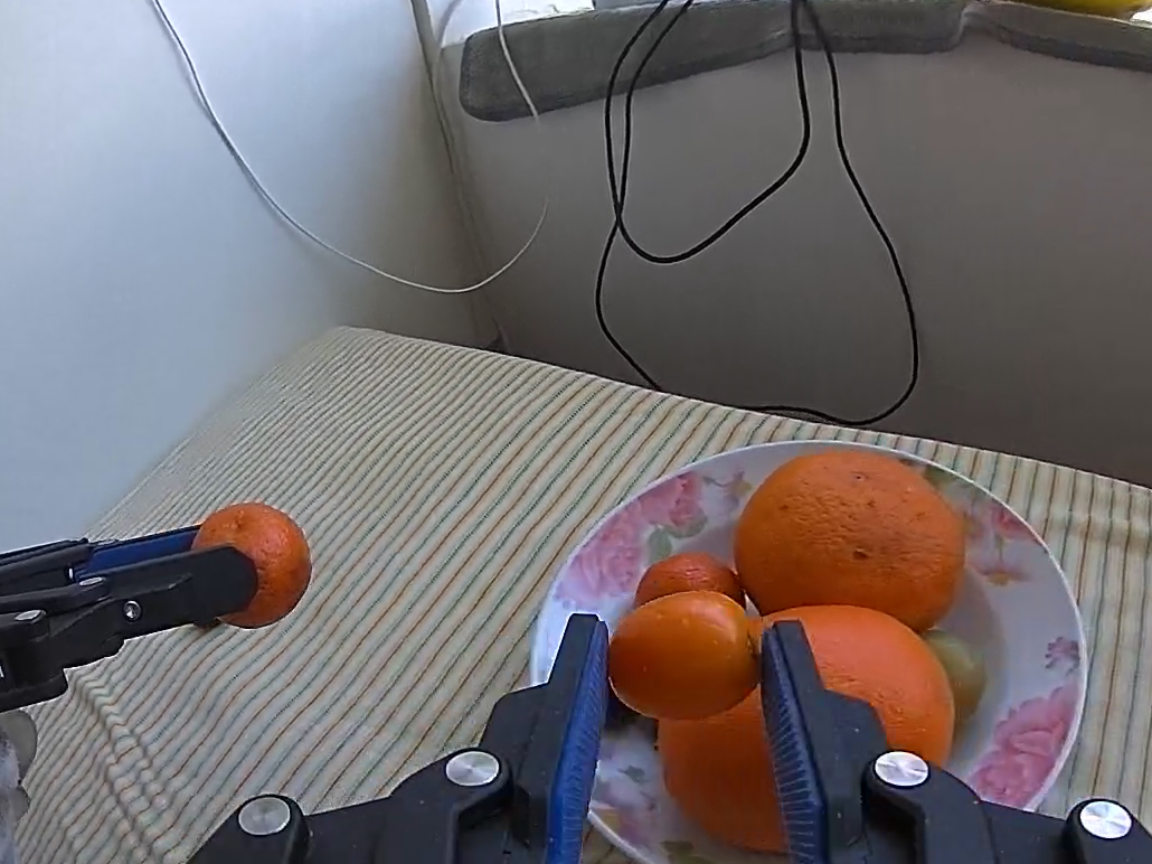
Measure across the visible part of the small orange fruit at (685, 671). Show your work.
Real size: about 2.1 cm
Opposite edges: (685, 592), (685, 720)
Size in the image = 720 - 592 = 128 px
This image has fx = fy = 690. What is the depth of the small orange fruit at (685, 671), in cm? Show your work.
Depth = focal length * real size / size in the image = 690 * 2.1 / 128 = 11.3 cm
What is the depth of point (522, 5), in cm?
52.0
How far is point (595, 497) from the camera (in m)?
0.312
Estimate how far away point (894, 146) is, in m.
0.394
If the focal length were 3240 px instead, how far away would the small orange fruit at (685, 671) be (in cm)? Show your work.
Depth = focal length * real size / size in the image = 3240 * 2.1 / 128 = 53.2 cm
